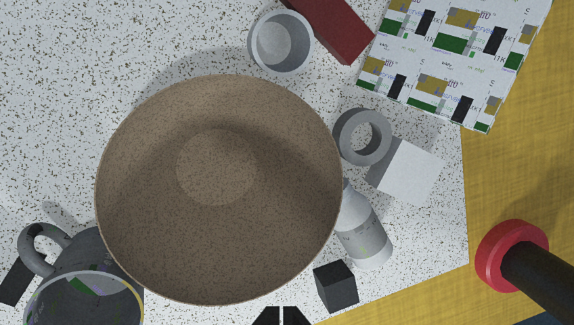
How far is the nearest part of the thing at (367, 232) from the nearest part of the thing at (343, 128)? 1.4 centimeters
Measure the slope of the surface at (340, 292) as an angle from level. 0 degrees
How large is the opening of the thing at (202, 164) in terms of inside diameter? 17.5 centimeters
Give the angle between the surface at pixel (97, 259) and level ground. 87 degrees
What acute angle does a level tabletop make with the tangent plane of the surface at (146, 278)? 76 degrees
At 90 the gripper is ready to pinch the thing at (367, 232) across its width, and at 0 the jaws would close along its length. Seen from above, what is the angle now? 59 degrees
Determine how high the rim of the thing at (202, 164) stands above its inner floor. 7.6 centimeters
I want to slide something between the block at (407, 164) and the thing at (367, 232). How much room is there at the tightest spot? 1.2 centimeters
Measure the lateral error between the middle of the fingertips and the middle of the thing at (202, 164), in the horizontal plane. 2.2 centimeters
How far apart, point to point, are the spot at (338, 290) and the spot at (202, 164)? 18.0 centimeters
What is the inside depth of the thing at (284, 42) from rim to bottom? 4.0 centimeters
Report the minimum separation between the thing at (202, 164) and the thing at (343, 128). 4.5 centimeters
